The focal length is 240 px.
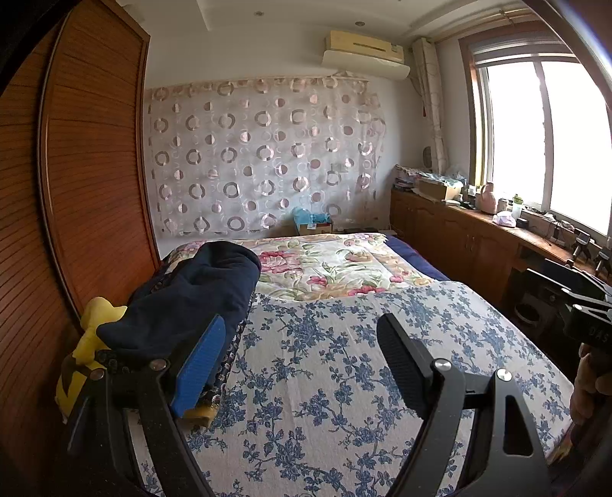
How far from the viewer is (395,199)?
214.4 centimetres

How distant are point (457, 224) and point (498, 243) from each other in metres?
0.383

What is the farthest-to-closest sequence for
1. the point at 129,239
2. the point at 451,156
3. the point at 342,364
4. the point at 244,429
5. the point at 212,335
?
the point at 451,156, the point at 129,239, the point at 342,364, the point at 244,429, the point at 212,335

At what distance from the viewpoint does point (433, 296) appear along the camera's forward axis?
448 millimetres

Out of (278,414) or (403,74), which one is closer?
(278,414)

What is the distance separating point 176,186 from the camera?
5.982ft

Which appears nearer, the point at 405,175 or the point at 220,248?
the point at 220,248

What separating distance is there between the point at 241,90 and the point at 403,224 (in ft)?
6.189

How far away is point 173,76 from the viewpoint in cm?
140.4

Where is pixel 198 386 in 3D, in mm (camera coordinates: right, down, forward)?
(-39, 49, 76)

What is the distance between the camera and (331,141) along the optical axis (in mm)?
1912

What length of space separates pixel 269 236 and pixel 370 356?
6.247 ft

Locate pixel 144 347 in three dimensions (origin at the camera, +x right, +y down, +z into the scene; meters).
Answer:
(-0.175, 0.099, 0.213)

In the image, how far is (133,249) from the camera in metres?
0.916

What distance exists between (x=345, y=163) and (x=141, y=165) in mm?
1662

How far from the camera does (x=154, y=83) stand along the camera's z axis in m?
1.387

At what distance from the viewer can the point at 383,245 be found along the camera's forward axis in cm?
140.2

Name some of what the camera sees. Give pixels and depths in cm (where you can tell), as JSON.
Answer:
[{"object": "wooden wardrobe", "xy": [84, 184]}, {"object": "cluttered wooden desk", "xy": [478, 237], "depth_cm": 124.9}, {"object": "blue-flowered sheet", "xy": [344, 363], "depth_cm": 30.9}]
